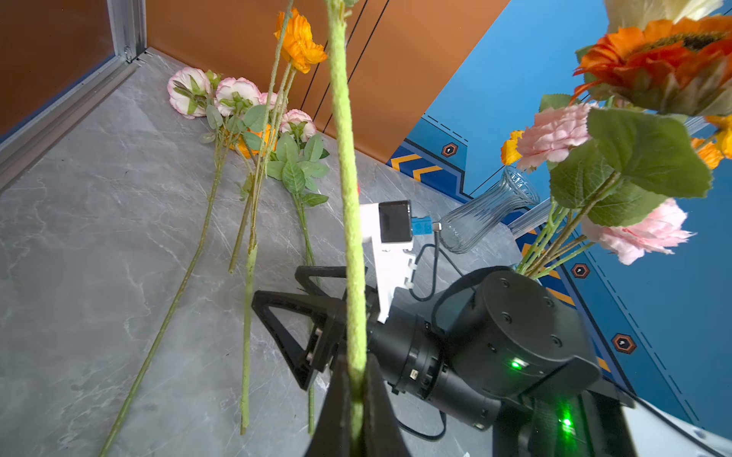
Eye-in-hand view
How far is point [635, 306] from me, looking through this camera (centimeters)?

It's about 65.5 centimeters away.

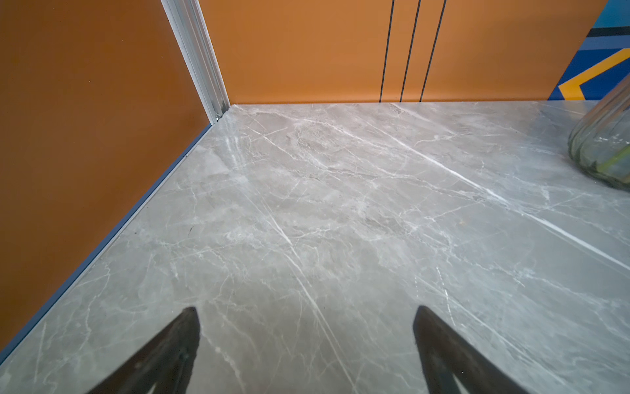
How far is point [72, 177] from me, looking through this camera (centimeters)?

It's about 24.5 centimeters away.

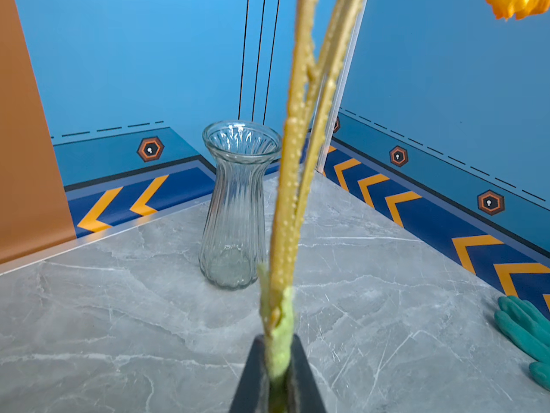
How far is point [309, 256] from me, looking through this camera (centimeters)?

It's about 52.3 centimeters away.

